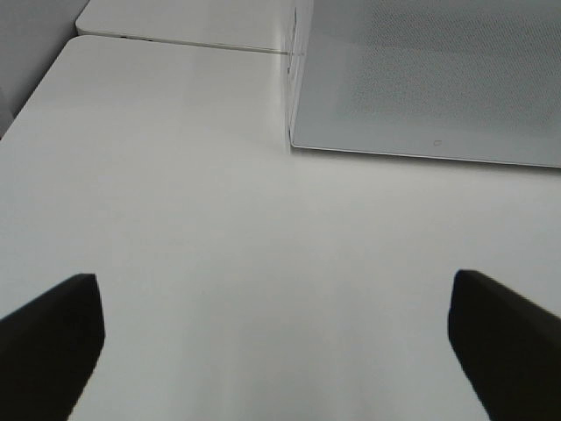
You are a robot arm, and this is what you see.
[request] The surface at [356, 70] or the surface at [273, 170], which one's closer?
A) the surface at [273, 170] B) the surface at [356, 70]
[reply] B)
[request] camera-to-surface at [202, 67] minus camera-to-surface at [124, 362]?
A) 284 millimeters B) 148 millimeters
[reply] A)
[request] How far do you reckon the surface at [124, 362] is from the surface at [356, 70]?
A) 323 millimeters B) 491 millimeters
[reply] A)
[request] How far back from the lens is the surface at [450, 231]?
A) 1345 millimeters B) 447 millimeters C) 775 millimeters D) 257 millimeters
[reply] B)
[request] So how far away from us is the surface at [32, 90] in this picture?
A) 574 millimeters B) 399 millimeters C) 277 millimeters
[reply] A)
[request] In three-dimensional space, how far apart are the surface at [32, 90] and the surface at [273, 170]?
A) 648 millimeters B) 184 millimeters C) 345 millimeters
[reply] C)
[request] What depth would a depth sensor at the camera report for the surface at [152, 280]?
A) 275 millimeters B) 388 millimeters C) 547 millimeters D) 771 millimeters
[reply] B)
